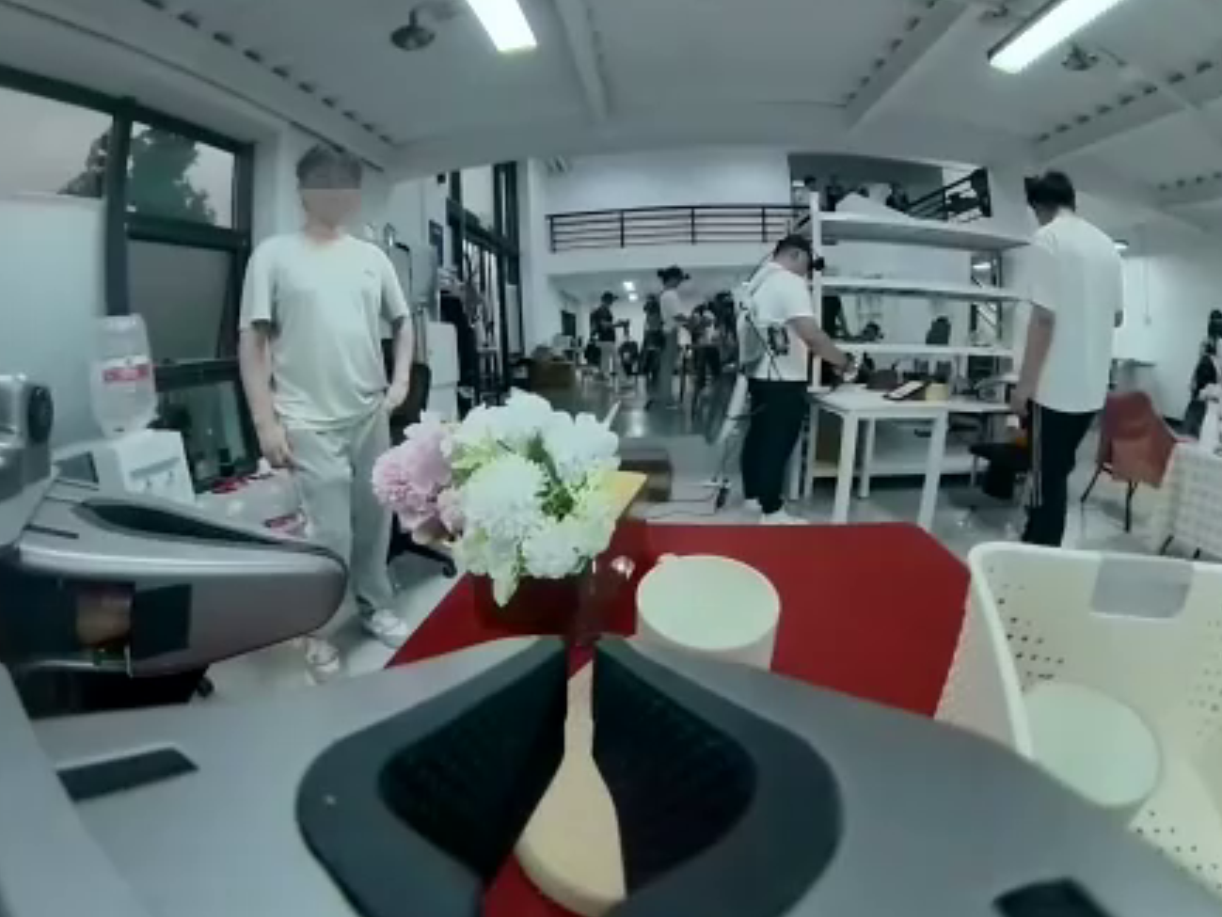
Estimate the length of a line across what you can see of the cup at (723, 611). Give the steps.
Actual span ≈ 7.8 cm
Opposite edges: (635, 604), (776, 616)
Span in pixels = sqrt((776 - 635)^2 + (616 - 604)^2) = 142 px
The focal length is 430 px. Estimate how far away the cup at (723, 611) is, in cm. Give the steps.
Distance from the camera = focal length * actual span / span in pixels = 430 * 7.8 / 142 = 23.6 cm
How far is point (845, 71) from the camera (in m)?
2.077
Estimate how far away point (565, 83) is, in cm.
247.3
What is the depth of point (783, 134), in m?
2.740
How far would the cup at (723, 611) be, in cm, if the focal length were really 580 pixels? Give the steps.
Distance from the camera = focal length * actual span / span in pixels = 580 * 7.8 / 142 = 31.9 cm
